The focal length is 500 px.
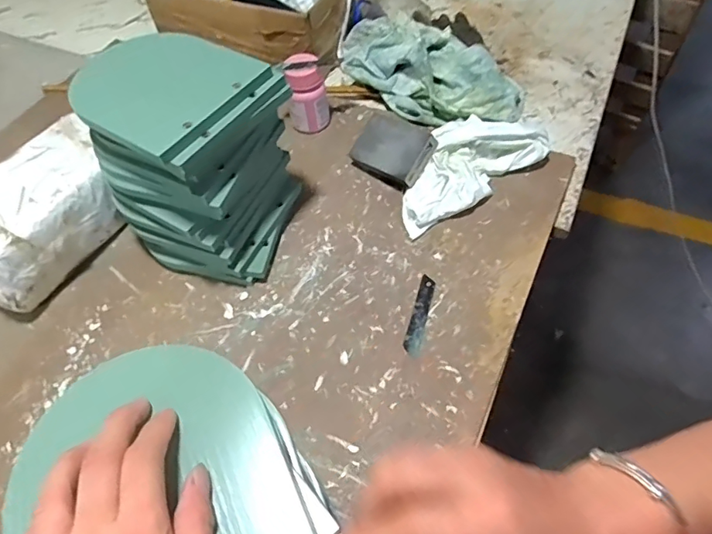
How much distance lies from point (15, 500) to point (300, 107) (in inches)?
22.57

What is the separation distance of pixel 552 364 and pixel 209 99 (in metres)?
1.268

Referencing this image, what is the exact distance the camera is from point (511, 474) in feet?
0.801

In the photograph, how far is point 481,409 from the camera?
0.487 meters

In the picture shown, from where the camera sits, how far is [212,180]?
48.7 centimetres

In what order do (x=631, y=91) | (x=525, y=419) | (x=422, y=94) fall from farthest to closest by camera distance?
1. (x=631, y=91)
2. (x=525, y=419)
3. (x=422, y=94)

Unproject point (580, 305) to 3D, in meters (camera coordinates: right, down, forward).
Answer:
(0.669, 0.114, 1.474)

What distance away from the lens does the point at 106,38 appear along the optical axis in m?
0.972

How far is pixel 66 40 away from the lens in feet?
3.201

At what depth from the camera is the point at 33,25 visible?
39.60 inches

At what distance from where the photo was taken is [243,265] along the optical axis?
57.2 centimetres

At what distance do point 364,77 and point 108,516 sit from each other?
2.273ft

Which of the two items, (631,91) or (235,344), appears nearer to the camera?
(235,344)

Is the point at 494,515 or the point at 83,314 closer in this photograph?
the point at 494,515

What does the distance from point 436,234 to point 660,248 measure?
1.352 meters

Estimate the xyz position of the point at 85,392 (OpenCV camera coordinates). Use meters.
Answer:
(-0.164, 0.076, 0.301)

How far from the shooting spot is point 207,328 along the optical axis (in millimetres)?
567

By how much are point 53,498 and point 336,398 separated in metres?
0.299

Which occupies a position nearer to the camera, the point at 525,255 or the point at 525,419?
the point at 525,255

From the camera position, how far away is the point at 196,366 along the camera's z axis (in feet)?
1.012

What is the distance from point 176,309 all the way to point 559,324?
1195 millimetres

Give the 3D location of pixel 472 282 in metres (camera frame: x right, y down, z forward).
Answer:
(0.135, 0.018, 0.572)

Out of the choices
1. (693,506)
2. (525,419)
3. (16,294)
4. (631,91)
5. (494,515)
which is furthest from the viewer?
(631,91)
